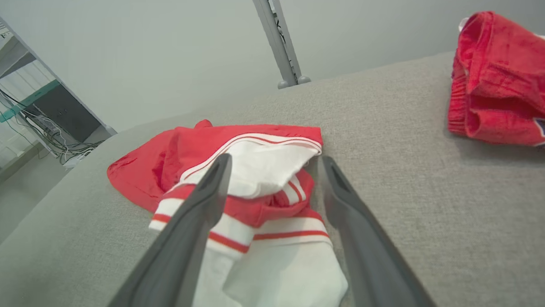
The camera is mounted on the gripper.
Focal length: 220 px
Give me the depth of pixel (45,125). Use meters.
About 1.724m.

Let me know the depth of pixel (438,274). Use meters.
About 0.135m.

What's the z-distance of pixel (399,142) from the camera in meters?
About 0.213m.

